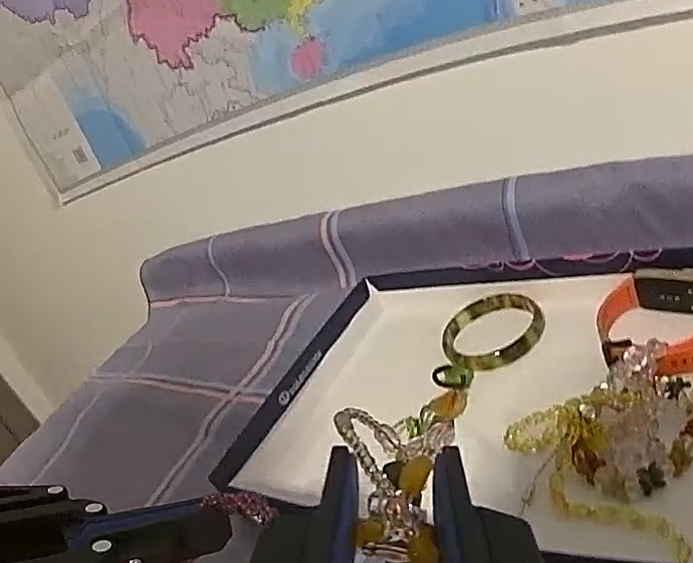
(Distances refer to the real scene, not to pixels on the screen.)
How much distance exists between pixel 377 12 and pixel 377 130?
10.0 cm

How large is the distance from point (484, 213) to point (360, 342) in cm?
13.3

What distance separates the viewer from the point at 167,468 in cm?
40.4

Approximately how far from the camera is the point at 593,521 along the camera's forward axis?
0.228 metres

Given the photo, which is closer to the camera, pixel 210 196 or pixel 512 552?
pixel 512 552

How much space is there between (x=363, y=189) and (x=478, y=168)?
11.1 centimetres

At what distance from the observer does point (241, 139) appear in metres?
0.563

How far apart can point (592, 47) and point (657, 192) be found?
4.05 inches

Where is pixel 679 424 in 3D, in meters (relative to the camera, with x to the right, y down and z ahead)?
(0.146, 0.062, 0.238)

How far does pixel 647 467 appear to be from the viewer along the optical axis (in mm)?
228

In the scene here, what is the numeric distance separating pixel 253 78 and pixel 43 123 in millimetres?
389

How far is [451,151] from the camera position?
458 millimetres

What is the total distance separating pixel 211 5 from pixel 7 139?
0.508 m

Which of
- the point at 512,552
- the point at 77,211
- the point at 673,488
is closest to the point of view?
the point at 512,552

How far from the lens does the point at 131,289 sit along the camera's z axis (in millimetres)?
861

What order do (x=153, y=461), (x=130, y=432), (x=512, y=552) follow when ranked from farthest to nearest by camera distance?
(x=130, y=432) → (x=153, y=461) → (x=512, y=552)

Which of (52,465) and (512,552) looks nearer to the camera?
(512,552)

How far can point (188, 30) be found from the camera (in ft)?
1.680

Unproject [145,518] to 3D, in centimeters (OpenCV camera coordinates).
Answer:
(-7.4, 8.5, 20.4)

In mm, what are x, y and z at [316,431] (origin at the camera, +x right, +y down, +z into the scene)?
(-19, 91, 367)

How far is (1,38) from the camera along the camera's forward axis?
0.671 m

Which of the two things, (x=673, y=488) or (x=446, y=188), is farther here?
(x=446, y=188)

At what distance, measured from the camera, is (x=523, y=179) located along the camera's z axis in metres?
0.427
